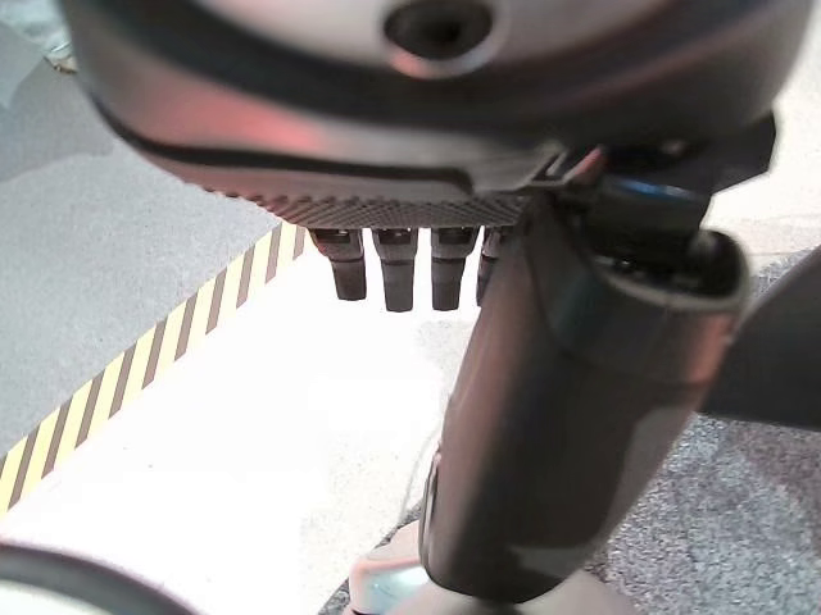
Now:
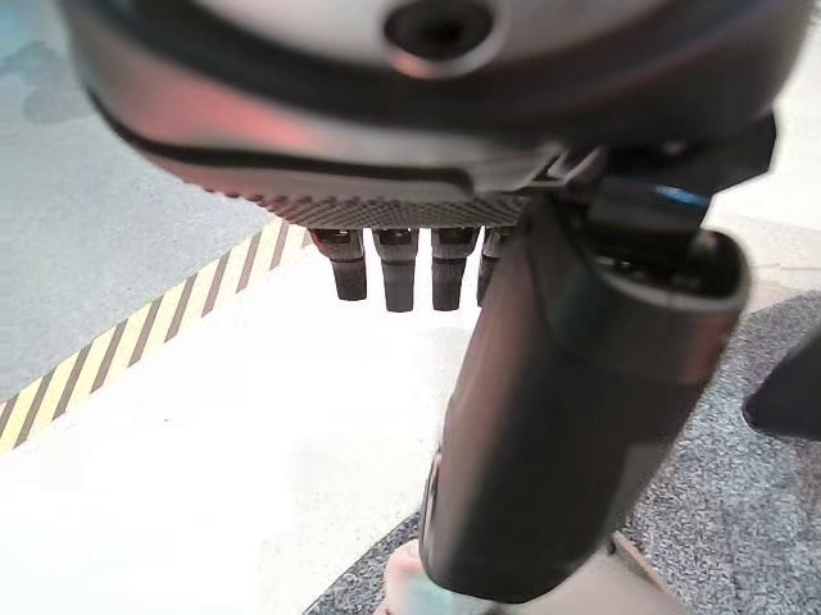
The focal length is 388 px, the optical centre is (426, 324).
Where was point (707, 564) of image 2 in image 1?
[664, 542]
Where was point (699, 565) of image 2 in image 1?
[657, 544]
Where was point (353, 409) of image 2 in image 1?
[330, 435]
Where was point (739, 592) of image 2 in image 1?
[695, 565]
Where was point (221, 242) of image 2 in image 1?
[187, 286]
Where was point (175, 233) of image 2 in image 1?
[140, 281]
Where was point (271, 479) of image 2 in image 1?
[259, 512]
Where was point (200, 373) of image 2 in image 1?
[180, 417]
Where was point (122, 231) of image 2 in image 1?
[88, 284]
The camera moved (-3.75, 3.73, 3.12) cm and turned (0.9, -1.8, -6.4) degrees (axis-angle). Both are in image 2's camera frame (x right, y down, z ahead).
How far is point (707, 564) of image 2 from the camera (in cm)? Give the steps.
Same point in image 1: (664, 542)
Lens distortion: small
Corrected for the turn = (664, 542) rotated by (-0.9, 1.8, 6.4) degrees = (656, 581)
Shift in x = 656 - 707 = -51 px
Pixels from centre = 656 - 426 = 230 px
Depth = (focal length × move right - pixels from centre × move ahead) / shift = (388 × (-3.75) - 230 × 3.12) / (-51) = (-1455 - 717.6) / (-51) = -2172.6 / (-51) = 42.6 cm
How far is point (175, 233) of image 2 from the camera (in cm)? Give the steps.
Same point in image 1: (140, 281)
Lens distortion: small
Corrected for the turn = (140, 281) rotated by (-0.9, 1.8, 6.4) degrees = (165, 258)
Shift in y = 258 - 233 = 25 px
Pixels from centre = 258 - 324 = -66 px
Depth = (focal length × move down - pixels from centre × move ahead) / shift = (388 × 3.73 - (-66) × 3.12) / 25 = (1447.24 - (-205.92)) / 25 = 1653.16 / 25 = 66.1 cm
